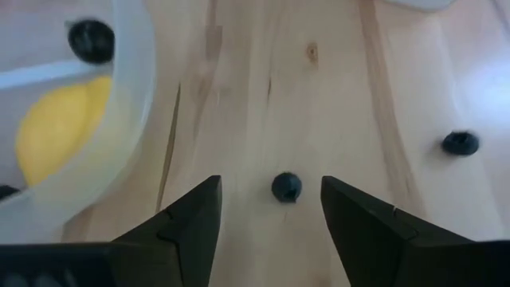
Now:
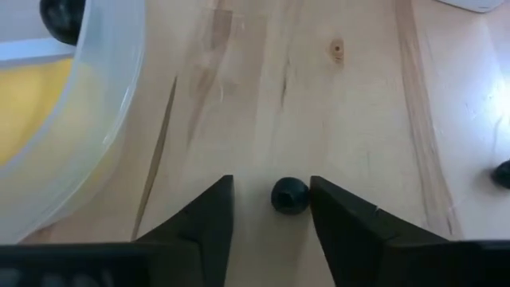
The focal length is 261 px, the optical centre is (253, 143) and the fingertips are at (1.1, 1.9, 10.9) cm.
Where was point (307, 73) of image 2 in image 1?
[288, 74]
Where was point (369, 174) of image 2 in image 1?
[342, 154]
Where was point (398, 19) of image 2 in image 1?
[363, 21]
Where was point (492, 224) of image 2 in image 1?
[442, 183]
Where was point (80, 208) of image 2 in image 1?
[111, 196]
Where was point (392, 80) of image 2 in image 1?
[359, 74]
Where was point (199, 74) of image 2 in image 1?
[198, 81]
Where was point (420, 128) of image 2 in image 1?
[384, 114]
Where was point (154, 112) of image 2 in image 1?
[164, 115]
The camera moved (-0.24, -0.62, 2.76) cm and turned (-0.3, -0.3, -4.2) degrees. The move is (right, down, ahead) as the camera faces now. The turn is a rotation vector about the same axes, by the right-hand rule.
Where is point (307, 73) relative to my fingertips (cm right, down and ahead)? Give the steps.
Same point in image 1: (288, 74)
Lens distortion: small
Without the rotation = (288, 74) rotated by (0.3, 0.3, 4.2) degrees = (294, 75)
Disparity in x = 294 − 307 = -13 px
Pixels from centre = 294 − 253 = 41 px
Depth = (focal length × move right − pixels from centre × move ahead) ÷ disparity = (261 × (-0.24) − 41 × 2.76) ÷ (-13) = (-62.64 − 113.16) ÷ (-13) = -175.8 ÷ (-13) = 13.5 cm
Right of the camera = (x − centre x) × depth ÷ focal length = (307 − 253) × 13.5 ÷ 261 = 2.8 cm
Down from the camera = (y − centre y) × depth ÷ focal length = (73 − 143) × 13.5 ÷ 261 = -3.6 cm
From the fingertips = (right, down, depth) − fingertips = (2.8, -3.6, 13.5) − (1.1, 1.9, 10.9) = (1.7, -5.5, 2.6) cm
Between the fingers? no
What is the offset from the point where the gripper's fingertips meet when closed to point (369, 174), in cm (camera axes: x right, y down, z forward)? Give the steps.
Same point in image 1: (342, 154)
Lens distortion: small
Without the rotation = (342, 154) rotated by (0.3, 0.3, 4.2) degrees = (343, 159)
Disparity in x = 343 − 369 = -26 px
Pixels from centre = 343 − 253 = 90 px
Depth = (focal length × move right − pixels from centre × move ahead) ÷ disparity = (261 × (-0.24) − 90 × 2.76) ÷ (-26) = (-62.64 − 248.4) ÷ (-26) = -311.04 ÷ (-26) = 12.0 cm
Right of the camera = (x − centre x) × depth ÷ focal length = (369 − 253) × 12.0 ÷ 261 = 5.3 cm
Down from the camera = (y − centre y) × depth ÷ focal length = (174 − 143) × 12.0 ÷ 261 = 1.4 cm
From the fingertips = (right, down, depth) − fingertips = (5.3, 1.4, 12.0) − (1.1, 1.9, 10.9) = (4.2, -0.5, 1.1) cm
Between the fingers? maybe
